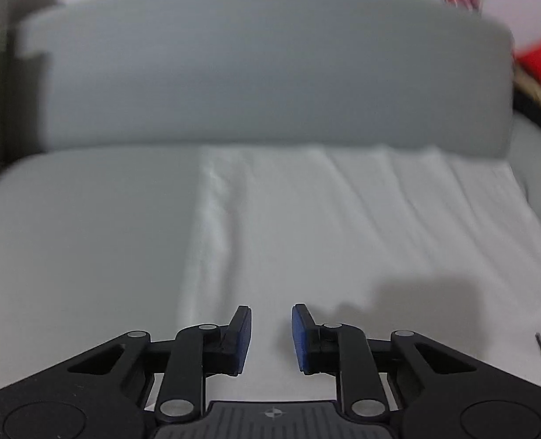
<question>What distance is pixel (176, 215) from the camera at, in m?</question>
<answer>0.302 m or so.</answer>
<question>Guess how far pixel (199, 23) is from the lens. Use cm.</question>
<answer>About 37.5 cm from the camera.</answer>
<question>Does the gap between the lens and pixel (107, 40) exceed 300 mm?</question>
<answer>yes</answer>
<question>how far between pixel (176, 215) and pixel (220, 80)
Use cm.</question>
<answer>I'd say 20.2 cm.</answer>
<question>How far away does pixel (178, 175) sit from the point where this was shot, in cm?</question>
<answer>It's about 35.6 cm away.</answer>
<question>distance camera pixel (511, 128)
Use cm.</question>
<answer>Roughly 39.0 cm from the viewpoint.</answer>
